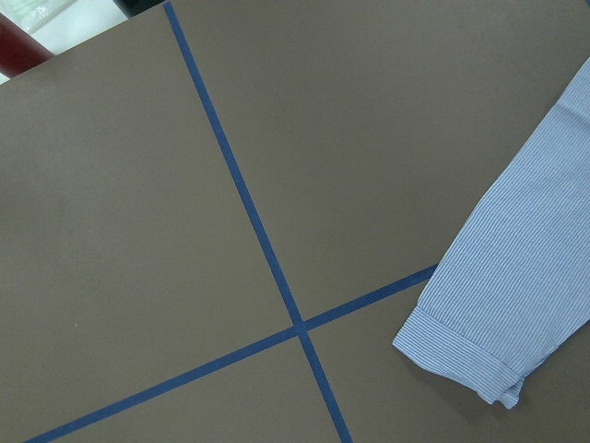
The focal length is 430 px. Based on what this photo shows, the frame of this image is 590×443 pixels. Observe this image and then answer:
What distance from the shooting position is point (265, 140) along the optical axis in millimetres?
455

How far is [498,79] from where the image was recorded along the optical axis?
431 mm

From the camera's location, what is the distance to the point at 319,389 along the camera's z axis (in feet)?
1.345

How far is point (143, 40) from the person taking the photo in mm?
494

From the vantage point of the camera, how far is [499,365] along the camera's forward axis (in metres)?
0.373

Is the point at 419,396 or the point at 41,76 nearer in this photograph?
the point at 419,396

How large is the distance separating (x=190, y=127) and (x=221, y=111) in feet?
0.128

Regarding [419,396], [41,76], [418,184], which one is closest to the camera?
[419,396]

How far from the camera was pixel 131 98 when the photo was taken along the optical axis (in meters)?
0.485

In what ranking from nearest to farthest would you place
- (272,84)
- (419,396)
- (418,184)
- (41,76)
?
(419,396), (418,184), (272,84), (41,76)

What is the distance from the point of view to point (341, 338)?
16.29 inches

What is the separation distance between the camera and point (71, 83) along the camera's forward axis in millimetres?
499

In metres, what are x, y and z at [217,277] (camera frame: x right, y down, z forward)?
(-0.080, 0.055, 0.440)

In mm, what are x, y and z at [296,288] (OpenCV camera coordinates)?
(1, 64, 427)

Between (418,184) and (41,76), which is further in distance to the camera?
(41,76)

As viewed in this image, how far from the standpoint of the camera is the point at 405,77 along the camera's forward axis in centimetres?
44.5

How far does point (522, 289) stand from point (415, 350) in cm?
11.3

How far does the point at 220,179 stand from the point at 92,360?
0.230 metres

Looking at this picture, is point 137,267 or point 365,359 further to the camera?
point 137,267

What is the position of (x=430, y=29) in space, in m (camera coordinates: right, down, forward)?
(0.142, -0.203, 0.449)

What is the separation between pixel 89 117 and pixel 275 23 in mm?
235

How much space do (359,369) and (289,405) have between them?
0.076 meters

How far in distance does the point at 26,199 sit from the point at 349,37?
1.321 feet
